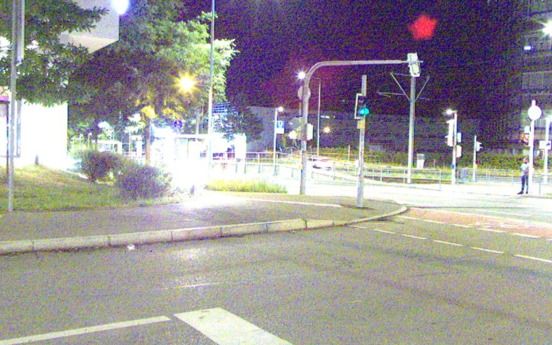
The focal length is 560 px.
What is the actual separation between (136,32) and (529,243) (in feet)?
80.5

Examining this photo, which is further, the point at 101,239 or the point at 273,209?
the point at 273,209

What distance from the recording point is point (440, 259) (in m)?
7.98

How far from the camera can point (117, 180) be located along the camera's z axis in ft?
39.4

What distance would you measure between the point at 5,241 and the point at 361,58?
778 inches

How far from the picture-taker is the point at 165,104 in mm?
30316

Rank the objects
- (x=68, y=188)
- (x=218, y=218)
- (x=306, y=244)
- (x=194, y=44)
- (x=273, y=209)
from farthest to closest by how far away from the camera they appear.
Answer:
(x=194, y=44)
(x=68, y=188)
(x=273, y=209)
(x=218, y=218)
(x=306, y=244)

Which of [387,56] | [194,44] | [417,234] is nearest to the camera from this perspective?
[417,234]

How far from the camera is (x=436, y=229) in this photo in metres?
11.1

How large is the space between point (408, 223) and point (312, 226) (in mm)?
2294

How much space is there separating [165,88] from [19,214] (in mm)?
22830

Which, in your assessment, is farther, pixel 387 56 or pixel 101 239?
pixel 387 56

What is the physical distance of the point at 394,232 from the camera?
10557 mm

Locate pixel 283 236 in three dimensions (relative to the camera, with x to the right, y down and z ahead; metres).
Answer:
(0.09, 0.99, 9.16)

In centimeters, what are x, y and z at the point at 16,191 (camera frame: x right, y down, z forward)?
(-571, 42, 1155)

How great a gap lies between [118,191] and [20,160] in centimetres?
635

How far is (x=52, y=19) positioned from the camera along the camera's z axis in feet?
44.7

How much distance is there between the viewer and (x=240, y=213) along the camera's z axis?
1042 centimetres

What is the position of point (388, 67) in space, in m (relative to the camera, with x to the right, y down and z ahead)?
(7.38, -6.84, 39.15)

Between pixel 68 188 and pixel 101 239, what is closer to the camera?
pixel 101 239

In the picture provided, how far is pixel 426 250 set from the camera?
28.2ft

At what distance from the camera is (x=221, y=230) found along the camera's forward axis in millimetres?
9312

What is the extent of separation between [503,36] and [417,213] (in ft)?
206
